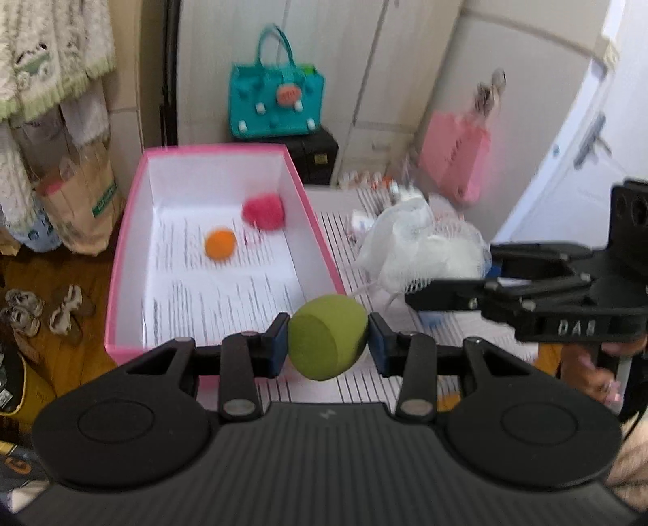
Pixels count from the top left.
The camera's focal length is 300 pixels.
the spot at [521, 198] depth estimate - 82.8 cm
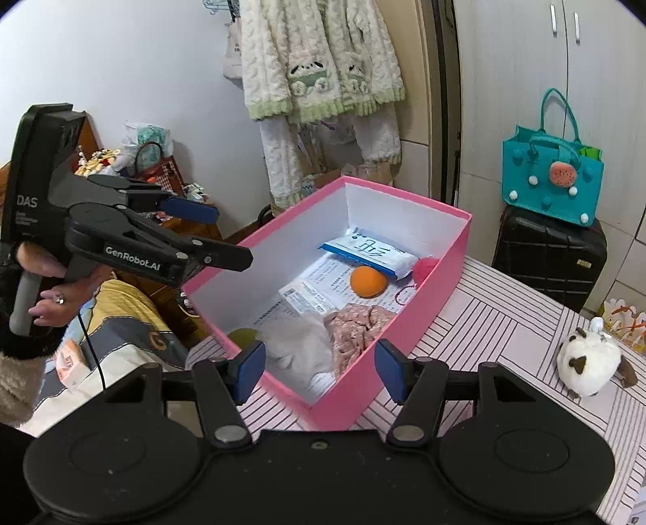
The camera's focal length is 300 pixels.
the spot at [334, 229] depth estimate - 46.8 cm
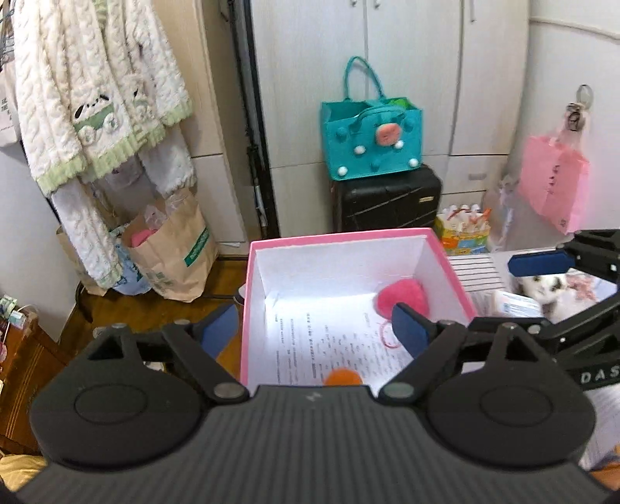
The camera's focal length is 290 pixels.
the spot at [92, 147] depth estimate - 51.7 cm
